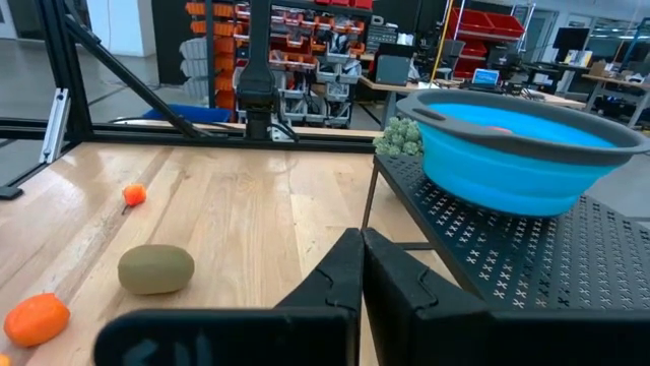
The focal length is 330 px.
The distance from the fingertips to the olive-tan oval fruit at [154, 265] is 11.4 inches.
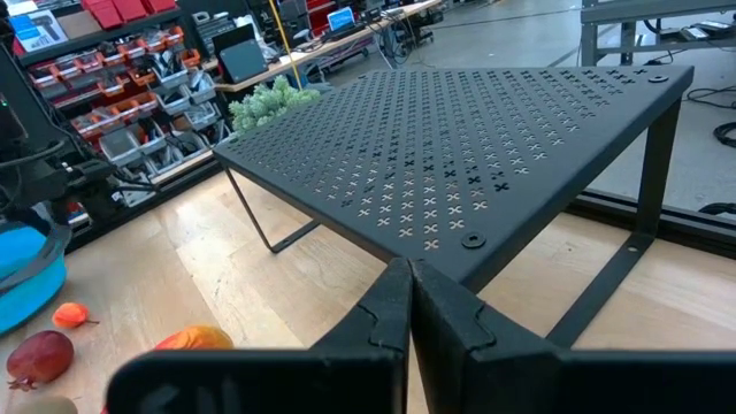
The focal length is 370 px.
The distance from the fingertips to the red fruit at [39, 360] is 16.6 inches.
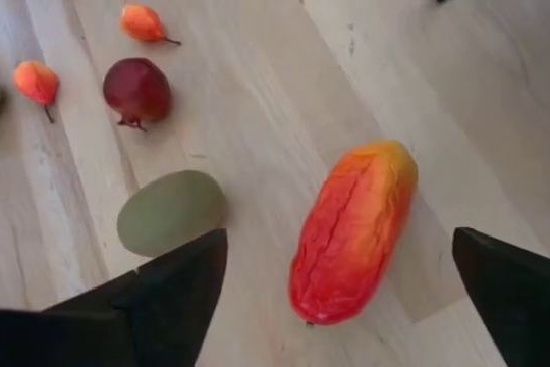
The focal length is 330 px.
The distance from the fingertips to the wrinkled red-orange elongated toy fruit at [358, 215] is 2.6 inches.
